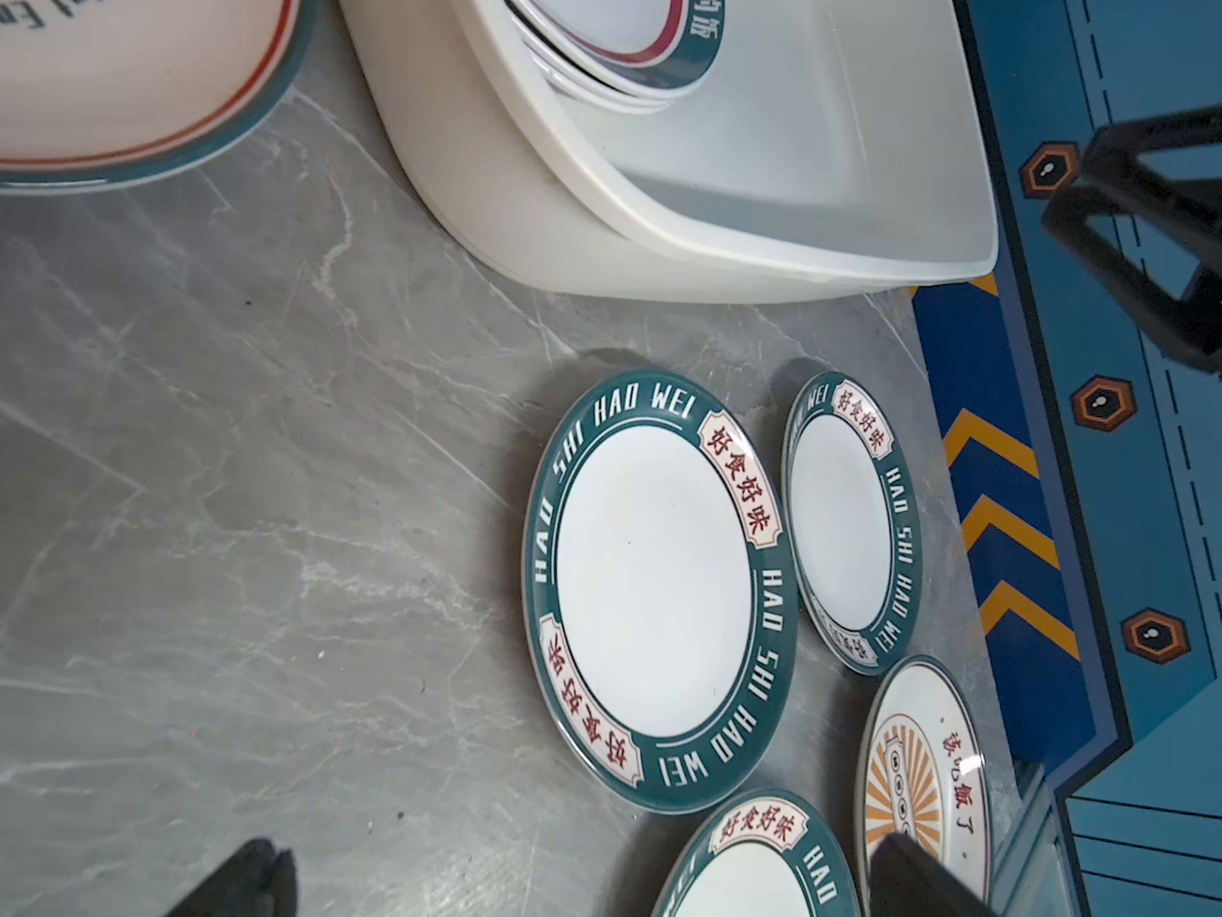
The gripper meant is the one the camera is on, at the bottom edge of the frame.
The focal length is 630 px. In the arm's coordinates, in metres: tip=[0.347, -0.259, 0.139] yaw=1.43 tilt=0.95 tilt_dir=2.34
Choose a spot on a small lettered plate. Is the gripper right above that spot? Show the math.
Small lettered plate: at (849, 490)
Where the gripper would land: (297, 779)
Gap right in the image ≈ 0.349 m
Gap up in the image ≈ 0.140 m
Image right, in the arm's axes = (cos(yaw), sin(yaw)) = (cos(1.43), sin(1.43)) = (0.140, 0.990)
Image up, in the arm's axes = (-sin(yaw), cos(yaw)) = (-0.990, 0.140)
Move = gap right × image right + gap up × image up = 0.349 × (0.140, 0.990) + 0.140 × (-0.990, 0.140) = (-0.090, 0.365) m
Target = tip + move = (0.347, -0.259) + (-0.090, 0.365) = (0.257, 0.106) m
Length of the move = √((-0.090)² + 0.365²) = 0.376 m
Lined up (within 0.02 m)? 0.376 ≥ 0.02, so no
